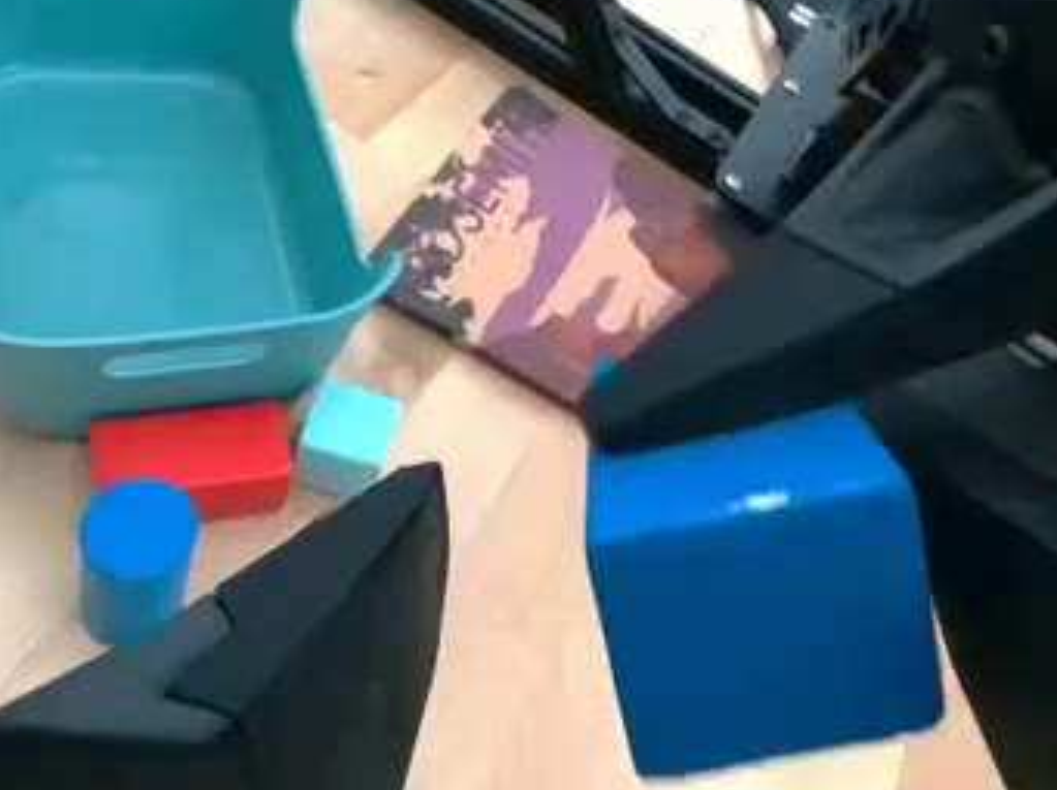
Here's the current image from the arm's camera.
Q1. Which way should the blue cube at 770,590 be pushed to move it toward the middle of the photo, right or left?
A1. Left.

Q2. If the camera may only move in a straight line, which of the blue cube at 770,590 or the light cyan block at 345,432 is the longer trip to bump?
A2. The light cyan block.

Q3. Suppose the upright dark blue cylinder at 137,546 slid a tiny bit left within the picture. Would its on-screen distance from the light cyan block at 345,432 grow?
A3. Yes.

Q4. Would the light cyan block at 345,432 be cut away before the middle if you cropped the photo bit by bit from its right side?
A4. No.

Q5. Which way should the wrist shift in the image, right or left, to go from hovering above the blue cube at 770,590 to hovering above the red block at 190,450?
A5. Left.

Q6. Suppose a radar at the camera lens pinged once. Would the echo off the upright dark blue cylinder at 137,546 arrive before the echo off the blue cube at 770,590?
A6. No.

